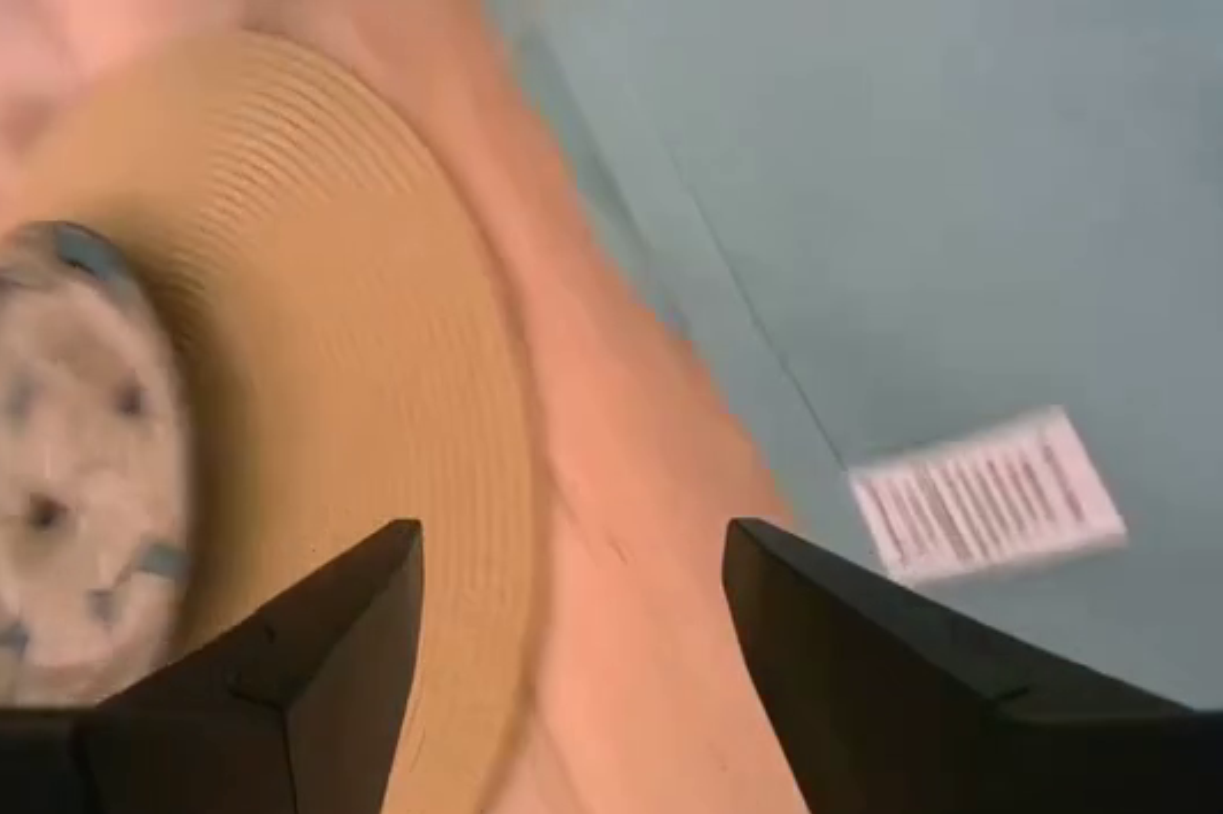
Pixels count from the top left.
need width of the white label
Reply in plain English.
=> roughly 2.9 centimetres
